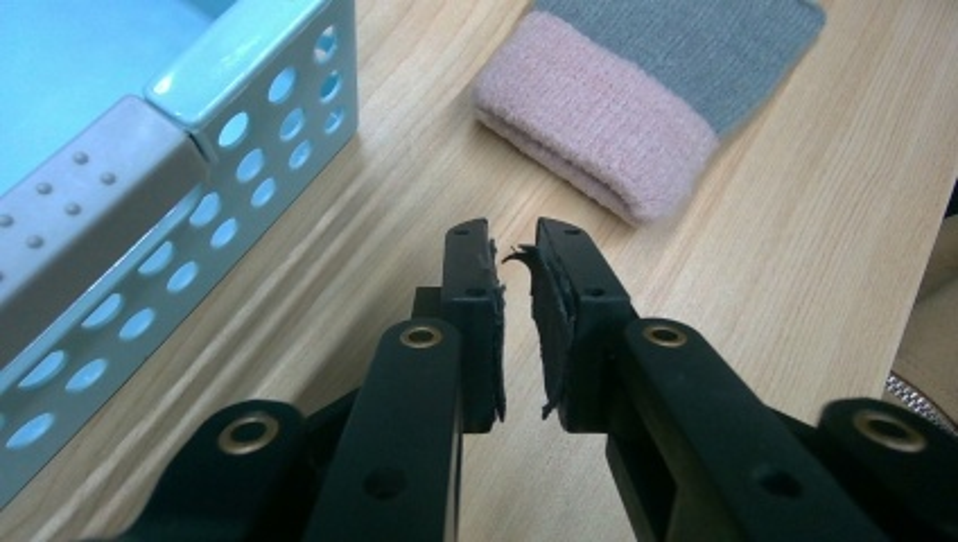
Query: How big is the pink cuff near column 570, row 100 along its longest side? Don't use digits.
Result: Seventy-nine millimetres.
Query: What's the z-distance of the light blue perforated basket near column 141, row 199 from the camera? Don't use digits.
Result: Seventy-one millimetres.
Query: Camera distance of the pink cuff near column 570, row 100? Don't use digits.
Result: One hundred sixty-six millimetres.
